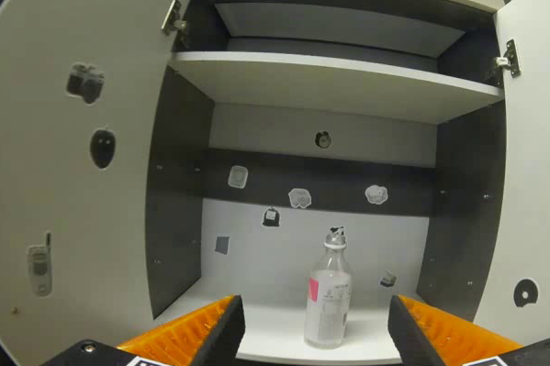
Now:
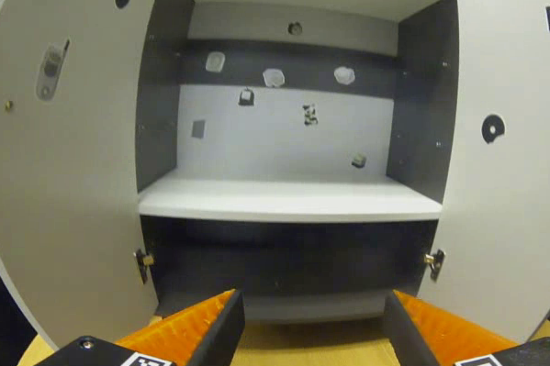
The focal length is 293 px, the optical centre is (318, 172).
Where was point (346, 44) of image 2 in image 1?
[379, 157]
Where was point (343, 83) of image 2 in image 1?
[375, 203]
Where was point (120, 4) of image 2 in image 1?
[101, 160]
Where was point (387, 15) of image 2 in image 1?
[426, 117]
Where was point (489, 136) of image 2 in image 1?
[521, 301]
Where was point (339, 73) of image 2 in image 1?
[370, 193]
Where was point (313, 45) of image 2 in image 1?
[343, 160]
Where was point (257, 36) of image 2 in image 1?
[282, 148]
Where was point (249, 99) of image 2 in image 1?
[274, 219]
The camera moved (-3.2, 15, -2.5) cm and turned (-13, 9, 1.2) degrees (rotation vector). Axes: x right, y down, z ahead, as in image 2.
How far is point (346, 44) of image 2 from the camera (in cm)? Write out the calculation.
In image 1: (379, 157)
Lens distortion: too large to triangulate
Depth ≈ 58.8 cm
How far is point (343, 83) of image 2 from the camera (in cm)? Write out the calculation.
In image 1: (375, 203)
Lens distortion: too large to triangulate
Depth ≈ 60.9 cm
